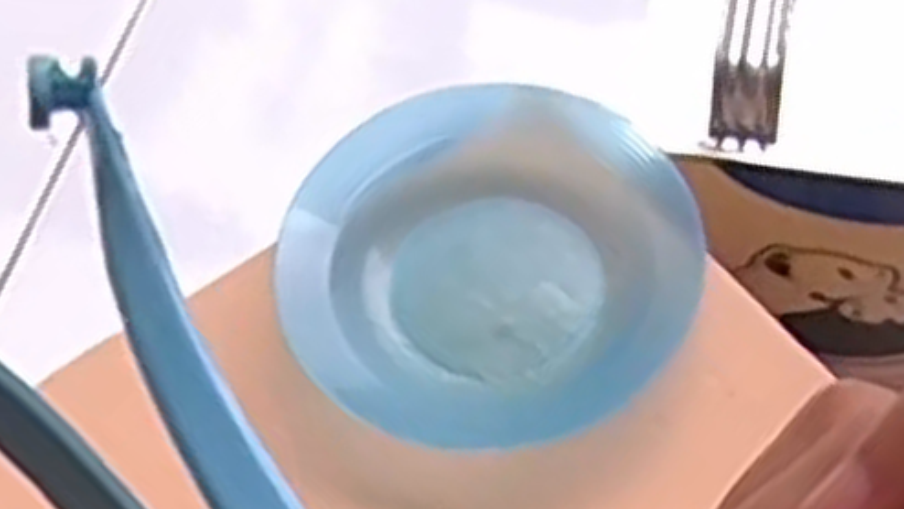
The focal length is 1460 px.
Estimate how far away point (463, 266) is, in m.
0.451
